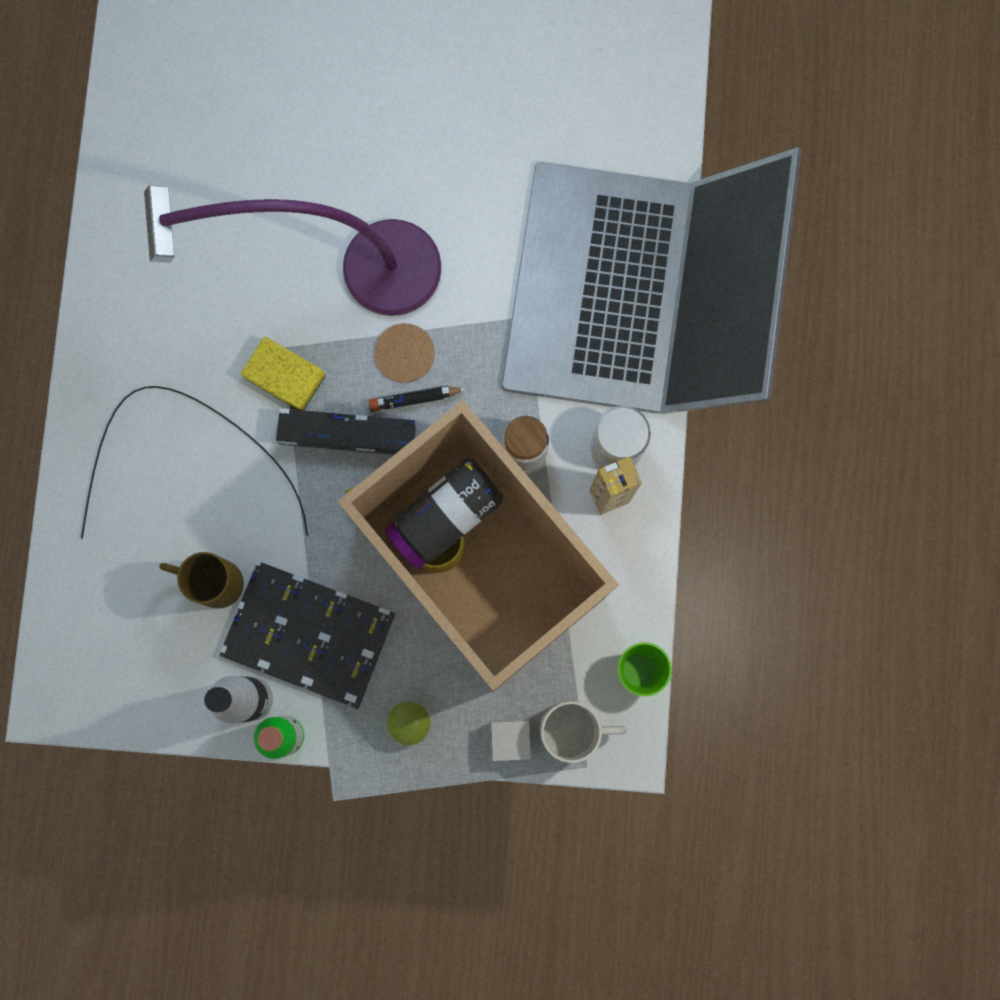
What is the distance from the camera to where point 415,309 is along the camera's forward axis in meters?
1.964

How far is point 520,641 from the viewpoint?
1903 millimetres

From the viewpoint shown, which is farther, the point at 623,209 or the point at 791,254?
the point at 791,254

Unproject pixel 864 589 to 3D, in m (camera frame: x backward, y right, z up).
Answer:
(-2.565, 0.672, -0.165)

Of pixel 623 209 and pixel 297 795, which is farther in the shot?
pixel 297 795

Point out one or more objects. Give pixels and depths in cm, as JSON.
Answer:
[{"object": "marker", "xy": [412, 398], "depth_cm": 193.5}, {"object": "laptop", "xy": [652, 287], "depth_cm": 196.2}]

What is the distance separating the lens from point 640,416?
183.8cm

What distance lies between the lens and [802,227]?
8.731ft

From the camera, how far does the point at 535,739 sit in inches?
74.32

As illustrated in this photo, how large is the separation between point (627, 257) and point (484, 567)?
0.484m

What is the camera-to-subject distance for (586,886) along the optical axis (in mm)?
2491

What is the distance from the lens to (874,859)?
2.497m

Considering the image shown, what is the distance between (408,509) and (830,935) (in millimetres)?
1249

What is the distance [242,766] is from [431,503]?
0.967m

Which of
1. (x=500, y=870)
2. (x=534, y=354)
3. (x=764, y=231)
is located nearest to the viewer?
(x=764, y=231)

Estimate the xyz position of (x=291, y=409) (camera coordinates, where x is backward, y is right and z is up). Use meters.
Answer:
(-1.915, -0.287, 0.125)

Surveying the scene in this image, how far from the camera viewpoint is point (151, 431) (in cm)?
194.8

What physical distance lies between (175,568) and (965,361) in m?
1.567
